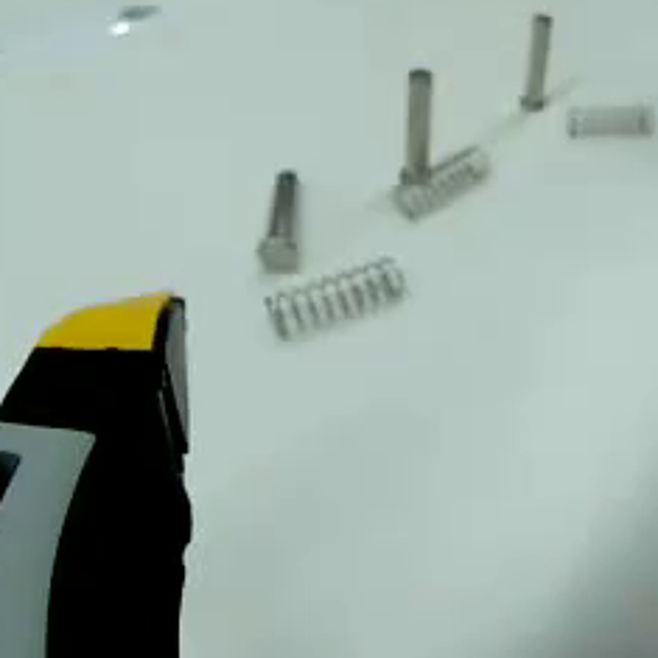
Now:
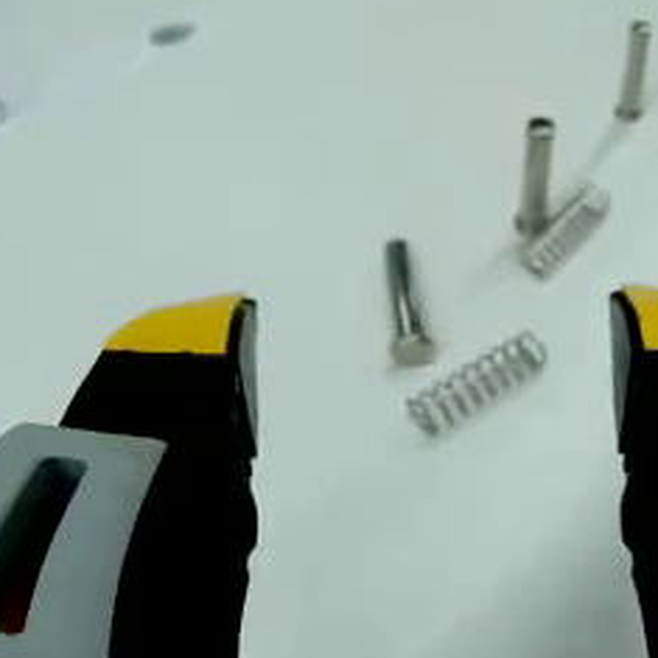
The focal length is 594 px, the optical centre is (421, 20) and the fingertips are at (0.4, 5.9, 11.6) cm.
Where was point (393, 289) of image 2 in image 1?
[276, 210]
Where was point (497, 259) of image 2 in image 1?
[375, 199]
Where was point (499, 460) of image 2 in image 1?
[351, 366]
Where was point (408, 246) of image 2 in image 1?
[297, 178]
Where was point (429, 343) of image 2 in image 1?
[296, 252]
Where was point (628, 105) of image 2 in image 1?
[533, 94]
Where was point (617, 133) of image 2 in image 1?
[519, 118]
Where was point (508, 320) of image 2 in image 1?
[373, 248]
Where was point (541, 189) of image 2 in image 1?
[424, 145]
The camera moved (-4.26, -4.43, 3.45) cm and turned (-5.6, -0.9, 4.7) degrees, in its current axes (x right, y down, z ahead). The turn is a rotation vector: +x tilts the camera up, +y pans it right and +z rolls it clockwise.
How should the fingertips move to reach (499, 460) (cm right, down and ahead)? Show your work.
In image 1: (351, 366)
Lens distortion: too large to triangulate
Estimated depth ~ 15.6 cm
Right of the camera ~ 2.6 cm
Down from the camera ~ 14.5 cm
From the fingertips = (right, down, depth) - fingertips = (2.6, 14.5, 15.6) - (0.4, 5.9, 11.6) = (2.2, 8.6, 4.0) cm
Is that point where the fingertips would close? no
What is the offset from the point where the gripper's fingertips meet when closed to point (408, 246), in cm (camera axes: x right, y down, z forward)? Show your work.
In image 1: (297, 178)
Lens distortion: small
Corrected for the turn = (297, 178) rotated by (5.6, 0.9, -4.7) degrees = (320, 126)
Parallax in y = 126 - 246 = -120 px
Pixels from centre = 126 - 20 = 106 px
Depth = (focal length * move down - pixels from centre * move ahead) / parallax = (594 * (-4.43) - 106 * 3.45) / (-120) = (-2631.42 - 365.7) / (-120) = -2997.12 / (-120) = 25.0 cm
Right of the camera ~ -0.6 cm
Down from the camera ~ 10.0 cm
From the fingertips = (right, down, depth) - fingertips = (-0.6, 10.0, 25.0) - (0.4, 5.9, 11.6) = (-1.0, 4.1, 13.4) cm
Is that point where the fingertips would close? no
